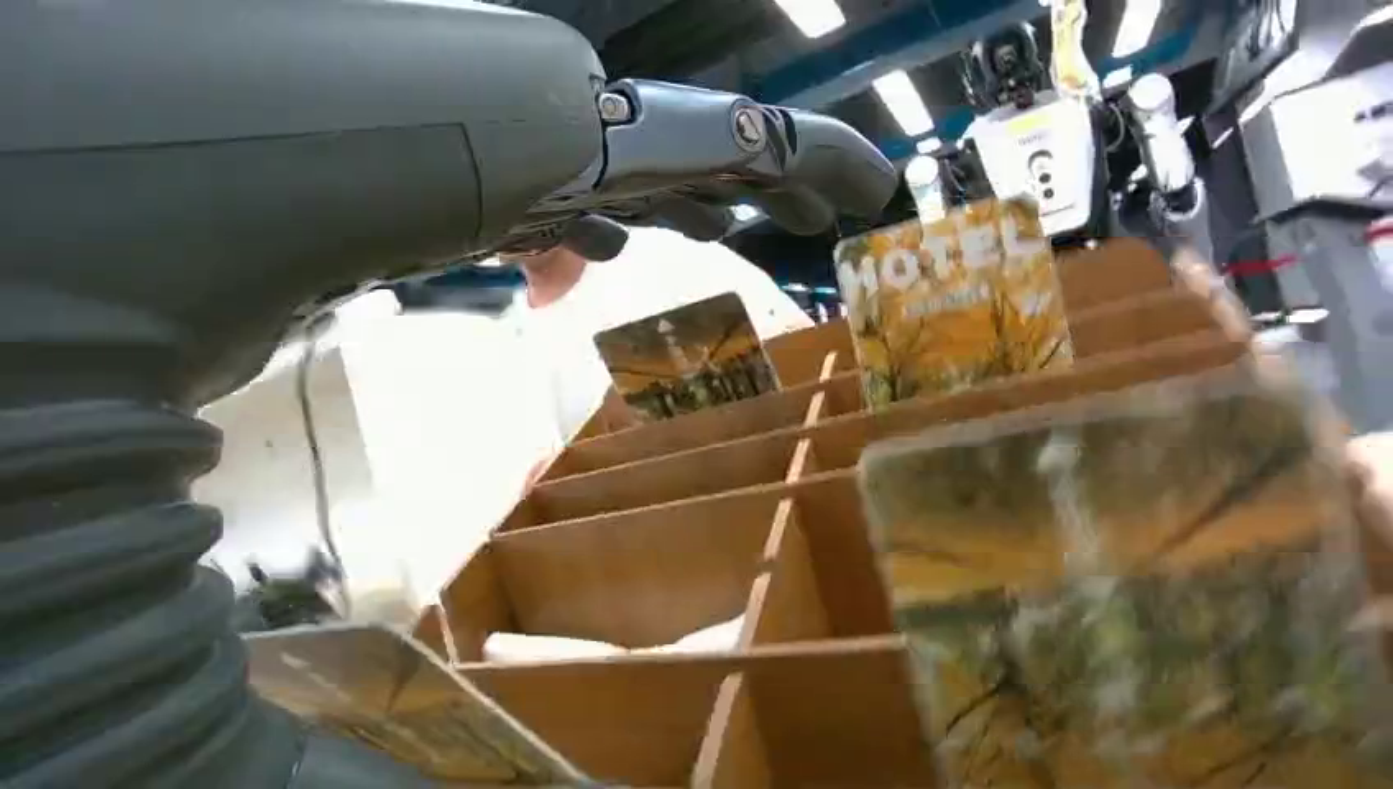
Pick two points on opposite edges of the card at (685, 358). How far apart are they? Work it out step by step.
True span ≈ 3.2 cm
Opposite edges: (670, 311), (701, 408)
Apparent span = √((701 - 670)² + (408 - 311)²) = 102 px
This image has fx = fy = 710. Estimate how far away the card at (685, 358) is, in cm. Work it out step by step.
Distance = focal length × true span / apparent span = 710 × 3.2 / 102 = 22.3 cm
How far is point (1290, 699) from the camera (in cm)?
8.7
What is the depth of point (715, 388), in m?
0.219
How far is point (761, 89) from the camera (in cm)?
420.9
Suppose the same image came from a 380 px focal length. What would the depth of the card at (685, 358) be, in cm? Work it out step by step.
Distance = focal length × true span / apparent span = 380 × 3.2 / 102 = 11.9 cm
